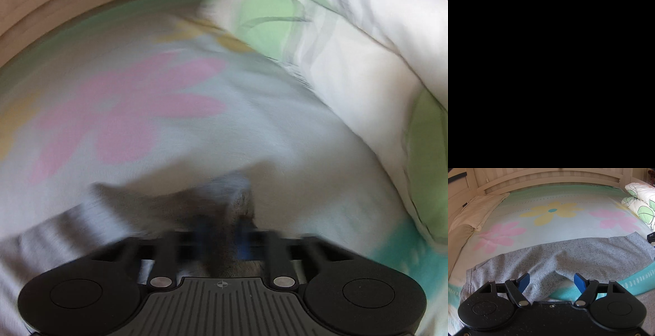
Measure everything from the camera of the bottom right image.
What's the camera depth reading for the pants at (564,256)?
~27.3cm.
Which has the larger distance to the camera, the headboard at (538,179) or the plain pillow at (477,209)?
The headboard.
Tell me the distance from the camera to the bedsheet at (558,230).
~37.6cm.
From this vantage point, how far off is the spot at pixel (601,277)?
~21.2cm.
Depth estimate for the spot at pixel (501,212), please.
~56.1cm.
